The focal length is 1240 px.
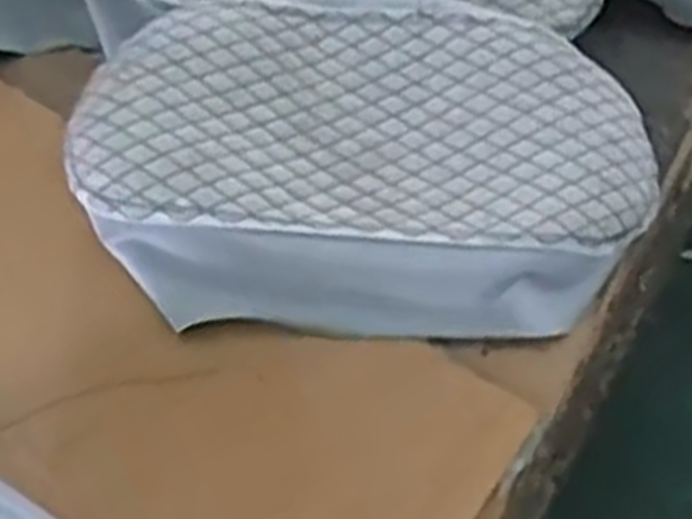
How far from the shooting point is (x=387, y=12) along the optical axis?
2.388 feet

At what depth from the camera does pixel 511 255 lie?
664 millimetres

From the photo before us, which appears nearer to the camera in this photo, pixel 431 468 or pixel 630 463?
pixel 431 468

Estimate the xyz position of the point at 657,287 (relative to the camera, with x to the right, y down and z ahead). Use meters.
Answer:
(0.367, 0.033, 1.449)

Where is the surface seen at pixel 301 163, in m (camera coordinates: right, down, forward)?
(-0.025, -0.053, 0.691)

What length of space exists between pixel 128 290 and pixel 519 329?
22.0 centimetres

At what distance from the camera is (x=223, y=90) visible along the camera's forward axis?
2.289ft

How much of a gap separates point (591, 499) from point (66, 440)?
831 millimetres

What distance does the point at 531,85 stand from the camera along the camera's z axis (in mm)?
704

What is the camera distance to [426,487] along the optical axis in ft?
2.17

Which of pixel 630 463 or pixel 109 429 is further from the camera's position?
pixel 630 463

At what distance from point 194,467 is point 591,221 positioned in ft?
0.83

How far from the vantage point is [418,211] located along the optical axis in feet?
2.22

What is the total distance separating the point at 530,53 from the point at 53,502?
36.3 centimetres

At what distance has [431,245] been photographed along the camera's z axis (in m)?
0.66

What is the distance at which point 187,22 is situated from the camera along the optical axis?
2.326ft

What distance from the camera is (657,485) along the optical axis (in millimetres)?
1376

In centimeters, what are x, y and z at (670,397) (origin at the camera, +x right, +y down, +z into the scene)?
(37.2, 15.8, 140.7)

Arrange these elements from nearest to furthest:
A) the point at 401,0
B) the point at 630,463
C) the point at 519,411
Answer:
the point at 519,411 → the point at 401,0 → the point at 630,463

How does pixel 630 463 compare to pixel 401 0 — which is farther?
pixel 630 463

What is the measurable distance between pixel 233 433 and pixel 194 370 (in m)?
0.04

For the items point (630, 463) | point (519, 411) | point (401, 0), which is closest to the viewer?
point (519, 411)

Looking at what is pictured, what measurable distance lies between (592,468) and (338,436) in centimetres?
77.4
